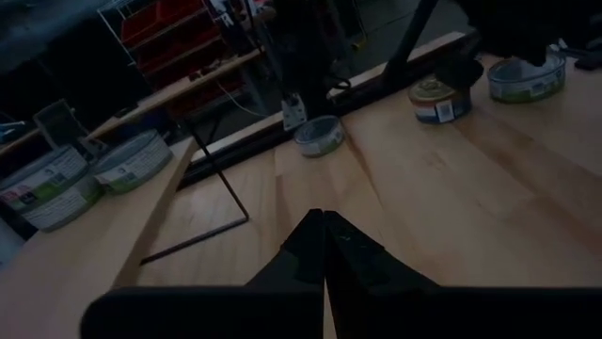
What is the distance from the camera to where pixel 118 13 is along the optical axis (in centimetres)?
329.1

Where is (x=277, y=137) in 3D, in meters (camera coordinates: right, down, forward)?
(-0.051, -0.070, 0.620)

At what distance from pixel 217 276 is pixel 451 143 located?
0.345 metres

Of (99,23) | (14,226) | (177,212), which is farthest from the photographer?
(99,23)

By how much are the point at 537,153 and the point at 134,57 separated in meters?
3.898

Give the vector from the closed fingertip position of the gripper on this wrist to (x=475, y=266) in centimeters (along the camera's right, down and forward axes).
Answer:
(13.5, 6.0, 14.5)

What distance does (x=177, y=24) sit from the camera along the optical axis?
10.416 ft

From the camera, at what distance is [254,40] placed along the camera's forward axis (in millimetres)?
2578

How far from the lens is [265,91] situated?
318.6 cm

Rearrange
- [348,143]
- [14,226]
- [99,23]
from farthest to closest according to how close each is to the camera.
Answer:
[99,23]
[14,226]
[348,143]

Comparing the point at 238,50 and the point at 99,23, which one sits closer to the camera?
the point at 238,50

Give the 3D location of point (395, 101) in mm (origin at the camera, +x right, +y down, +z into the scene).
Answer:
(169, -130, 558)

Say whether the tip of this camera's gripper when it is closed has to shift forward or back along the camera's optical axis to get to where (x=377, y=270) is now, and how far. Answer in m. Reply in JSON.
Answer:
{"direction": "back", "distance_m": 0.045}

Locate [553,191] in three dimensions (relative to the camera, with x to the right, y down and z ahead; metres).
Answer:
(0.232, 0.018, 0.279)

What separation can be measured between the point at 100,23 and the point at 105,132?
139.8cm

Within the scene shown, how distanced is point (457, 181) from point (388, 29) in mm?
3762

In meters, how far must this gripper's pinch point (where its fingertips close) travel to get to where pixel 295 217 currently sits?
0.304

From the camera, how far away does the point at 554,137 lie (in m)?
0.328

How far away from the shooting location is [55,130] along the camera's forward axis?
2684 millimetres

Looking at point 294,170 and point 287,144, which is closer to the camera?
point 294,170

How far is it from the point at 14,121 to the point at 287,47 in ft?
15.094

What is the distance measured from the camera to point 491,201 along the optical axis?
0.979 feet

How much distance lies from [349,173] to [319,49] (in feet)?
0.801

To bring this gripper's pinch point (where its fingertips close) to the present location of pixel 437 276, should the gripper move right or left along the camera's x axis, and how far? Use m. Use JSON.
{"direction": "right", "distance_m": 0.107}

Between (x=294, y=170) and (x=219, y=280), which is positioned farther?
(x=294, y=170)

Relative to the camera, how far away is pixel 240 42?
262.9 centimetres

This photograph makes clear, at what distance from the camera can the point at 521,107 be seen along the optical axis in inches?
15.43
